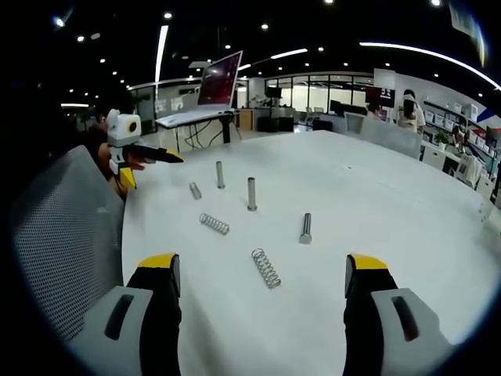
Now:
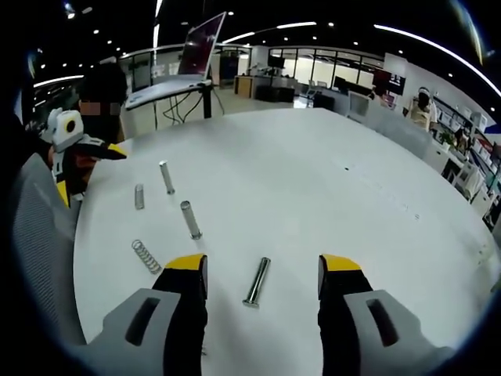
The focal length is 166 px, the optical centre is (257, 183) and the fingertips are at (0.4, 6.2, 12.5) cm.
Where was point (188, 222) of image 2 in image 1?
[249, 195]
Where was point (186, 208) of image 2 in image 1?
[251, 181]
